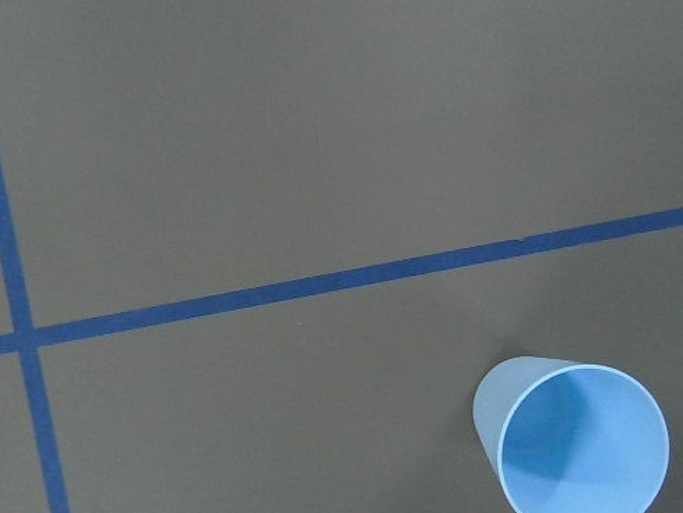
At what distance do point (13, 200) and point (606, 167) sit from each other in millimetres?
316

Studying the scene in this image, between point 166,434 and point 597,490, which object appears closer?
point 597,490

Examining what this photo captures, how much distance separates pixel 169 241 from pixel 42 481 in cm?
14.1

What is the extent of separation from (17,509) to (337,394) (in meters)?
0.176

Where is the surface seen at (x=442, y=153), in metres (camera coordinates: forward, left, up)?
(0.349, -0.055, 0.056)

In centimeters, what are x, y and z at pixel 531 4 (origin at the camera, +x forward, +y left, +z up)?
(35.1, -10.4, 13.8)

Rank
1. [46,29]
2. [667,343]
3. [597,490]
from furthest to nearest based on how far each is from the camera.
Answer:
[667,343] > [46,29] > [597,490]

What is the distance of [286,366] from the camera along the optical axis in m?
0.346

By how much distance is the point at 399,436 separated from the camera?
350 mm

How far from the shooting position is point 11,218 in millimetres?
336

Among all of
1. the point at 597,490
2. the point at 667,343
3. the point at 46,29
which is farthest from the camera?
the point at 667,343

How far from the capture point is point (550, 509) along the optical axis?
0.965 feet

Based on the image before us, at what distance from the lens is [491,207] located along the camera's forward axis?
351mm

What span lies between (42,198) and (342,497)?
223 millimetres

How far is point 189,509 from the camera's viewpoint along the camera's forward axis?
0.343 m

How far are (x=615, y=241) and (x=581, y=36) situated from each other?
11.5 cm

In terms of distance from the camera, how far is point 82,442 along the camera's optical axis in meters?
0.340

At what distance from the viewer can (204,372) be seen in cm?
34.3

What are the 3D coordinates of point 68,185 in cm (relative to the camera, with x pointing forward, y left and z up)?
(33.7, 14.0, 3.7)

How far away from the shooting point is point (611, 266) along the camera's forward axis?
14.00 inches

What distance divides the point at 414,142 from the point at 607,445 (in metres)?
0.184

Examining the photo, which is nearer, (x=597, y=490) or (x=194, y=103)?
(x=597, y=490)
